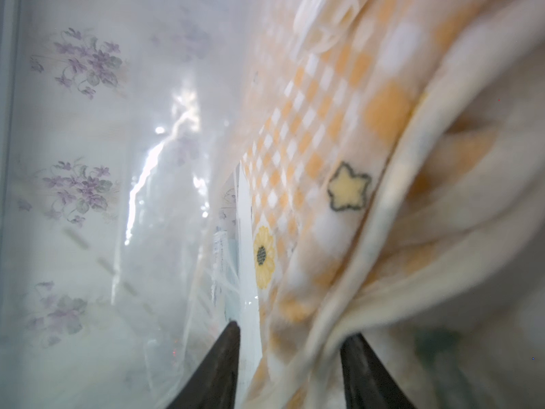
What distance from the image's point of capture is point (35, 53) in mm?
422

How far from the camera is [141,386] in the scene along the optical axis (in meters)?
0.492

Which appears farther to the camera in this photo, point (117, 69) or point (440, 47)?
point (117, 69)

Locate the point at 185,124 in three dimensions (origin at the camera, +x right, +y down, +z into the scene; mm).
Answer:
(-191, -165, 521)

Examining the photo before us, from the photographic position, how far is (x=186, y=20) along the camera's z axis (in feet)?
1.704

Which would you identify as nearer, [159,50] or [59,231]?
[59,231]

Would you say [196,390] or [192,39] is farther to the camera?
[192,39]

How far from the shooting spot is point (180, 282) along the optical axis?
521 mm

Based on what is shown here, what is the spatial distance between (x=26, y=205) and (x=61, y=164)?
83mm

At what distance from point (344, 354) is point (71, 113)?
57.3 cm

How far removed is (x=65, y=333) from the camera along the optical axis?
444mm

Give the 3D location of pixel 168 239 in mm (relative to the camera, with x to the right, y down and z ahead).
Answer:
(-224, 70, 511)

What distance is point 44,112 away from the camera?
1.402 ft

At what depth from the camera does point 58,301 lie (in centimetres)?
44.0

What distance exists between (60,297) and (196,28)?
579 millimetres

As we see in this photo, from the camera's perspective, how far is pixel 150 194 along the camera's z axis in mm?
496

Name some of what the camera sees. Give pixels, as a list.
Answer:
- blanket (328,116)

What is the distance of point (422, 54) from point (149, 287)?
566mm
